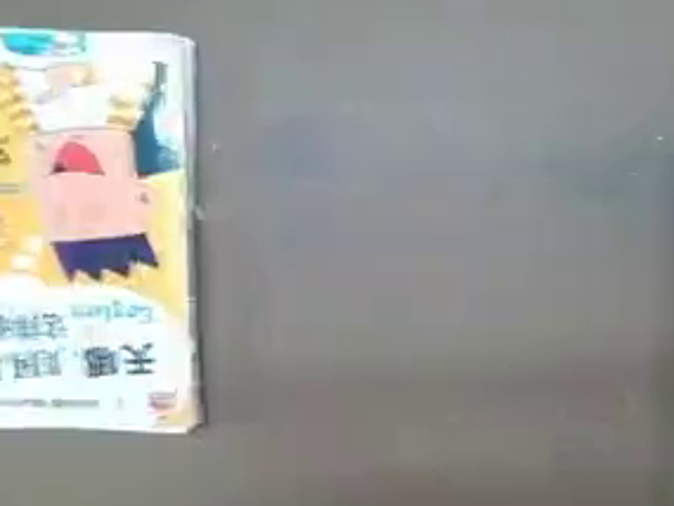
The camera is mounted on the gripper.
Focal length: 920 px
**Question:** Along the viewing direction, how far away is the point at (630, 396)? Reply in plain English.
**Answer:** The camera sees the point at (630, 396) at a depth of 56.2 centimeters.

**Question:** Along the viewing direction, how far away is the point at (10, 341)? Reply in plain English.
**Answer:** The camera sees the point at (10, 341) at a depth of 57.2 centimeters.

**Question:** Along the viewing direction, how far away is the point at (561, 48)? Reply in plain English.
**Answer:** The camera sees the point at (561, 48) at a depth of 56.1 centimeters.

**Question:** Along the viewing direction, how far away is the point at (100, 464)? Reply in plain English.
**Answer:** The camera sees the point at (100, 464) at a depth of 59.4 centimeters.

